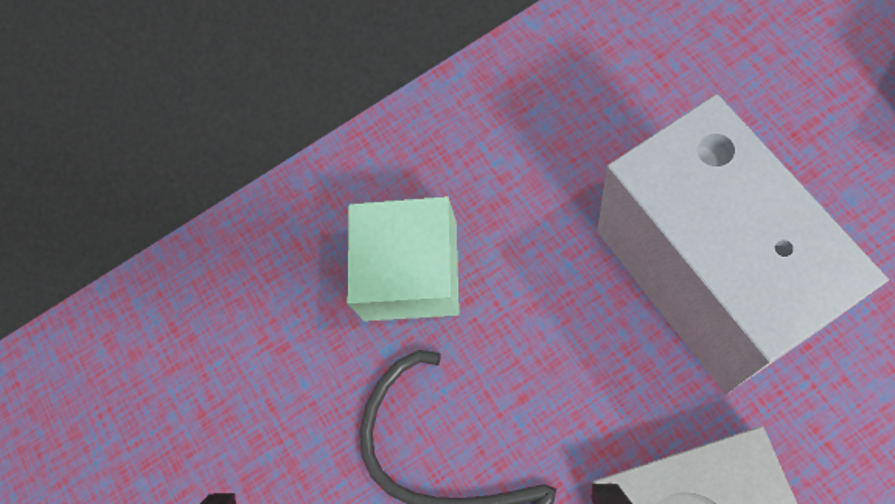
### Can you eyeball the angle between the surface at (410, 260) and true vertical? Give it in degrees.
About 90 deg

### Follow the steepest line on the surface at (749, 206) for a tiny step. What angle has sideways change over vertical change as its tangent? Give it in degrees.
About 90 deg

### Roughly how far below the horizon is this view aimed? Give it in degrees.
About 68 deg

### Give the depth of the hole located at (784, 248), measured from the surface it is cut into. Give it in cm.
About 0.5cm

